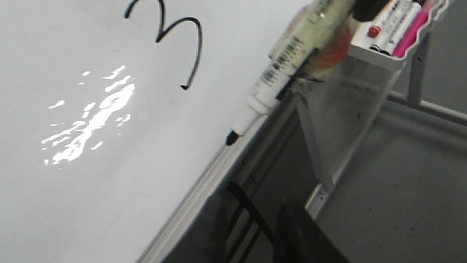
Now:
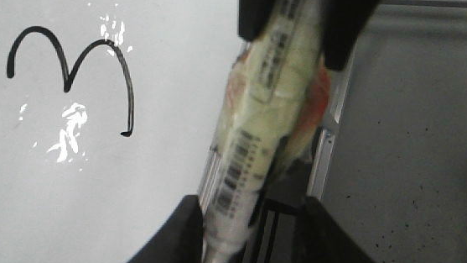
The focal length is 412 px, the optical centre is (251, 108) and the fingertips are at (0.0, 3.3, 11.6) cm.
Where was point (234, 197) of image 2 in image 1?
[275, 74]
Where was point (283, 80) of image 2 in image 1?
[328, 13]
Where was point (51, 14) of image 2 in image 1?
out of view
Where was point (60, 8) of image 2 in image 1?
out of view
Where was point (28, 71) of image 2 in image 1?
[138, 19]
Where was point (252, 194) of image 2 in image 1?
[286, 76]
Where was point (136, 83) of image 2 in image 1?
[203, 55]
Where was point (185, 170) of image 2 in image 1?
[214, 130]
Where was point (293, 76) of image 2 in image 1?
[335, 12]
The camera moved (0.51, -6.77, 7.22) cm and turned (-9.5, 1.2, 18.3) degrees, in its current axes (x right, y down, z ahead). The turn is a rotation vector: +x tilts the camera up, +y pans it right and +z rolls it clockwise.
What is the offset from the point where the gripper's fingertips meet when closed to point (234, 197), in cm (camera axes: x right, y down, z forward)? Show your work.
Same point in image 1: (275, 74)
Lens distortion: small
With the camera's turn undone = (275, 74) rotated by (9.5, -1.2, -18.3) degrees = (244, 0)
Shift in y = 0 - 197 = -197 px
Pixels from centre = 0 - 108 = -108 px
Depth = (focal length * move down - pixels from centre * move ahead) / shift = (412 * (-6.77) - (-108) * 7.22) / (-197) = (-2789.24 - (-779.76)) / (-197) = -2009.48 / (-197) = 10.2 cm
Right of the camera = (x - centre x) * depth / focal length = (234 - 251) * 10.2 / 412 = -0.4 cm
Down from the camera = (y - centre y) * depth / focal length = (197 - 108) * 10.2 / 412 = 2.2 cm
Offset = (right, down, depth) - fingertips = (-0.4, 2.2, 10.2) - (0.0, 3.3, 11.6) = (-0.4, -1.1, -1.4) cm
Would closing now pinch that exact spot? maybe
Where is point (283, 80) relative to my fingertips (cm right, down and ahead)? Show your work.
Same point in image 1: (328, 13)
Lens distortion: small
With the camera's turn undone = (328, 13) rotated by (9.5, -1.2, -18.3) degrees = (277, -81)
Shift in y = -81 - 80 = -161 px
Pixels from centre = -81 - 108 = -189 px
Depth = (focal length * move down - pixels from centre * move ahead) / shift = (412 * (-6.77) - (-189) * 7.22) / (-161) = (-2789.24 - (-1364.58)) / (-161) = -1424.66 / (-161) = 8.8 cm
Right of the camera = (x - centre x) * depth / focal length = (283 - 251) * 8.8 / 412 = 0.7 cm
Down from the camera = (y - centre y) * depth / focal length = (80 - 108) * 8.8 / 412 = -0.6 cm
Offset = (right, down, depth) - fingertips = (0.7, -0.6, 8.8) - (0.0, 3.3, 11.6) = (0.7, -3.9, -2.8) cm
Would closing now pinch that exact spot? no
